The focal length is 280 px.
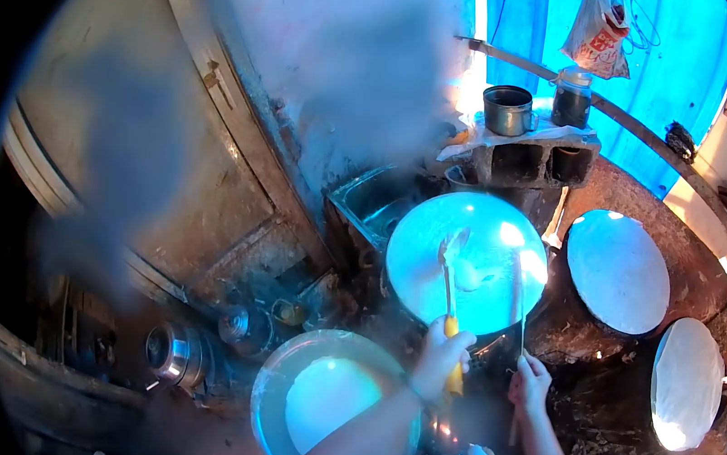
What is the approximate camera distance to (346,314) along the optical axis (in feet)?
4.588

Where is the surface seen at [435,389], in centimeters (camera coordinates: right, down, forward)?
(8.7, 20.3, 30.2)

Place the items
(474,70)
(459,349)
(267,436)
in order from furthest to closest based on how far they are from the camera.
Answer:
(474,70) → (267,436) → (459,349)

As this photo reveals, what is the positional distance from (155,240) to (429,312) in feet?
3.178

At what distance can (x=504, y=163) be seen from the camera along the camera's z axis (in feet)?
2.417

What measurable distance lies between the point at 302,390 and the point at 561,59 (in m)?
1.378

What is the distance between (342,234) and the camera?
4.288 feet

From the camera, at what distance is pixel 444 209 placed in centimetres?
66.5

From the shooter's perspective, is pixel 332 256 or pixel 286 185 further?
pixel 332 256

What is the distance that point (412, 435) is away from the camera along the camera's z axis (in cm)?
53.2

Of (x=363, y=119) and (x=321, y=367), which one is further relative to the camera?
(x=363, y=119)

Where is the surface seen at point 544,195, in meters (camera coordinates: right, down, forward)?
(0.573, -0.118, 0.756)

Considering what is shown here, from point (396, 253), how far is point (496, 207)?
0.280 meters

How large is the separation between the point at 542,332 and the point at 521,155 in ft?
1.901

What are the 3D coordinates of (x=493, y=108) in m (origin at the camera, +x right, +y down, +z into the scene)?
(0.318, -0.315, 0.615)

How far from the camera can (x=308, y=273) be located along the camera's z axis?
4.849 ft

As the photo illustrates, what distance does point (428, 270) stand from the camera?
1.961 feet

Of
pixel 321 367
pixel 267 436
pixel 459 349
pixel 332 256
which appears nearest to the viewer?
pixel 459 349

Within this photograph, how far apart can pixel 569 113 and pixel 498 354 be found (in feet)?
2.692

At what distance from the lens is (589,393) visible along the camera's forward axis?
1.894 feet

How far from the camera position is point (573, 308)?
1.733 ft

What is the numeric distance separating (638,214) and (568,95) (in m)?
0.500

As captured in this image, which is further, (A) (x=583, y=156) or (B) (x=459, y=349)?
(A) (x=583, y=156)
